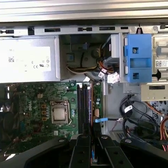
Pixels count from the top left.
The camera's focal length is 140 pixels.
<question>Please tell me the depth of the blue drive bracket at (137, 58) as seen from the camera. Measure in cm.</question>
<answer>23.3 centimeters</answer>
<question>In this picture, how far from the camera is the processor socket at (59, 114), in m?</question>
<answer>0.390 meters</answer>
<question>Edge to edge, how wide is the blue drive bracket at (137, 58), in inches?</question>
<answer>1.8 inches</answer>
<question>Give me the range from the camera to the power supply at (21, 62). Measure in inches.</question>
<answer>9.6 inches</answer>
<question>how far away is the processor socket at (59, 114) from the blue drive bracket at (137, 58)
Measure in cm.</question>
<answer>25.5 centimeters</answer>
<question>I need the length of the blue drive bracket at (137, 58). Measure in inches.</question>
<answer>3.2 inches</answer>
